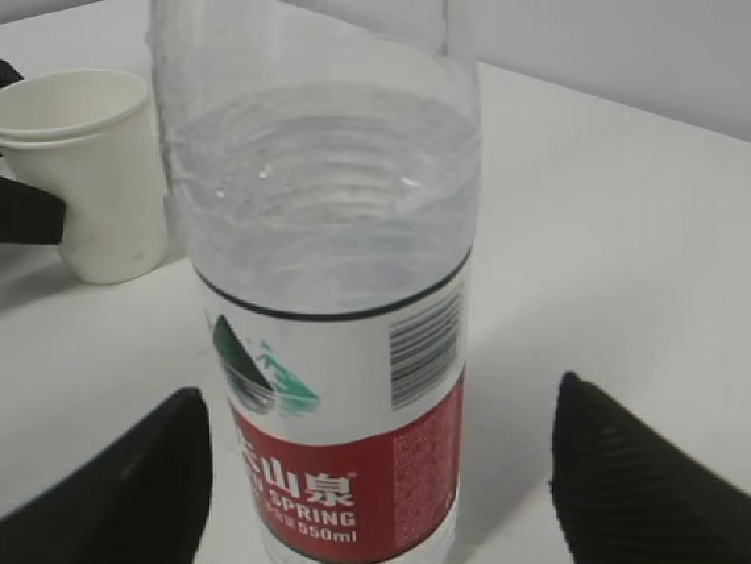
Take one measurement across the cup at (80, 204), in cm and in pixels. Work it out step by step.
Real size: about 10.5 cm
Opposite edges: (58, 73), (93, 282)
Size in pixels = sqrt((93 - 58)^2 + (282 - 73)^2) = 212 px
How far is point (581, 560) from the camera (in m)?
0.11
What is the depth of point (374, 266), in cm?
12.1
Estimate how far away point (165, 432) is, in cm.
9.8
